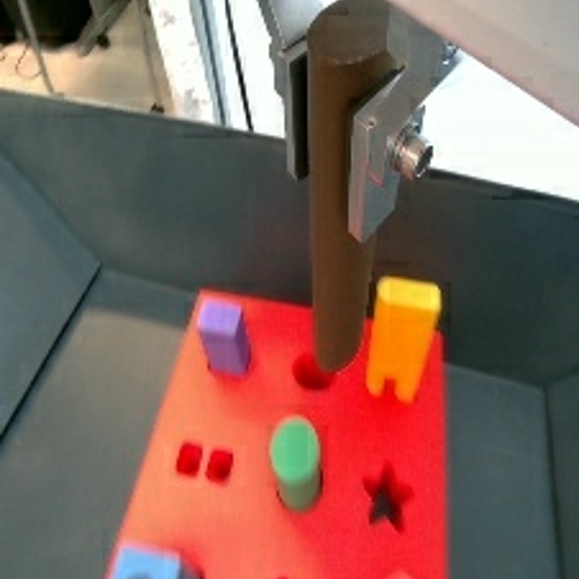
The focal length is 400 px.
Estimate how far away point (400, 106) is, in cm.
11.4
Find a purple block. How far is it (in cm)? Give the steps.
Location: (221, 326)
Opposite edges: (203, 341), (243, 333)
Size in pixels = √((243 − 203)² + (341 − 333)²) = 41 px
Physical size ≈ 3.3 cm
Distance = focal length × physical size / size in pixels = 400 × 3.3 / 41 = 32.2 cm
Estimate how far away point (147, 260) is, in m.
0.438
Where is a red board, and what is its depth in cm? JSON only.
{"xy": [229, 521], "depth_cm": 28.7}
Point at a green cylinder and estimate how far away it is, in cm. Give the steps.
Location: (295, 452)
Opposite edges: (272, 463), (318, 463)
Size in pixels = 318 − 272 = 46 px
Physical size ≈ 3.0 cm
Distance = focal length × physical size / size in pixels = 400 × 3.0 / 46 = 26.1 cm
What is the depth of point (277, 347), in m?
0.356
